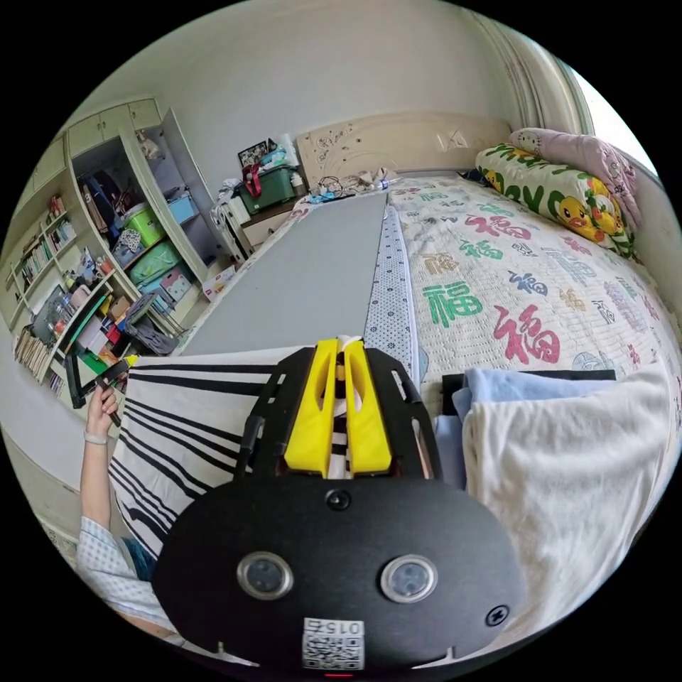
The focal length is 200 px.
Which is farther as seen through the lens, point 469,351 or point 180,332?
point 180,332

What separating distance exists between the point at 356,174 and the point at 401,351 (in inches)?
64.54

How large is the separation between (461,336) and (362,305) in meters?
0.160

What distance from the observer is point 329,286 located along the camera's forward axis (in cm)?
38.3

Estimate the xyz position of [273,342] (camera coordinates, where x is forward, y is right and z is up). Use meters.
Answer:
(0.313, -0.109, 0.002)

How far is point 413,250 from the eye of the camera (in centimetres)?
41.6

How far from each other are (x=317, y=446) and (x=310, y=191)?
2001 millimetres

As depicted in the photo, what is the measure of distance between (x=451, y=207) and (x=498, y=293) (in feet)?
1.815

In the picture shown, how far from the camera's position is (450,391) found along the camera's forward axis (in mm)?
193

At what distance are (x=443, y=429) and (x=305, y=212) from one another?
128.8 centimetres

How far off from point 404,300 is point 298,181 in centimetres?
172.7

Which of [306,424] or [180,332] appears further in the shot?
[180,332]

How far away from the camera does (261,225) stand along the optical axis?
136.2 centimetres

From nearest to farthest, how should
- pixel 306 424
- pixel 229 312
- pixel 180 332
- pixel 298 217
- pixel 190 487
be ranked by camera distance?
pixel 306 424 < pixel 190 487 < pixel 229 312 < pixel 298 217 < pixel 180 332

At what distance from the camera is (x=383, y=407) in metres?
0.076

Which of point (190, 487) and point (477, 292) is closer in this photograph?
point (190, 487)

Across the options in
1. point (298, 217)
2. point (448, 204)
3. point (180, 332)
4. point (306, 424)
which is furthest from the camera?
point (180, 332)

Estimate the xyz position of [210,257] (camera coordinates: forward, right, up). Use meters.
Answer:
(2.121, -1.687, 1.119)

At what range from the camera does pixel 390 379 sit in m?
0.088

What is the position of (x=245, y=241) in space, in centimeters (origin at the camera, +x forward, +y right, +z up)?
(155.3, -86.7, 93.3)

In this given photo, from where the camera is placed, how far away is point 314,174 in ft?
4.474

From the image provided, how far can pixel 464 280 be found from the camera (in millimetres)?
316

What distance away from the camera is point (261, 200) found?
139.4 centimetres
